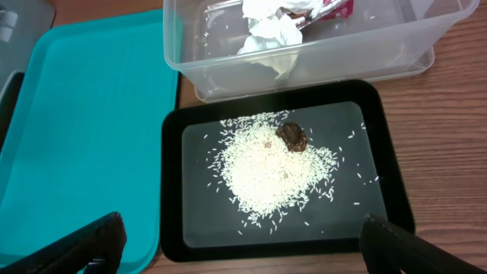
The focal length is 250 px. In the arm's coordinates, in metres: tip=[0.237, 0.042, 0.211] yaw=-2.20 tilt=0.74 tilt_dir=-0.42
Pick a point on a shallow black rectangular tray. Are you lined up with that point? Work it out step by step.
Shallow black rectangular tray: pixel (375, 152)
Going straight down, the gripper lands at: (275, 214)
Offset right in the picture ≈ 0.123 m
Offset up in the picture ≈ 0.074 m
Picture right, in the arm's axes = (cos(yaw), sin(yaw)) = (cos(-2.20), sin(-2.20)) = (-0.589, -0.808)
Picture up, in the arm's axes = (-sin(yaw), cos(yaw)) = (0.808, -0.589)
Move = offset right · picture right + offset up · picture up = 0.123 · (-0.589, -0.808) + 0.074 · (0.808, -0.589) = (-0.013, -0.143) m
New position = tip + move = (0.237, 0.042) + (-0.013, -0.143) = (0.224, -0.101) m
Distance to move = √((-0.013)² + (-0.143)²) = 0.144 m
Lined up (within 0.02 m)? 0.144 ≥ 0.02, so no
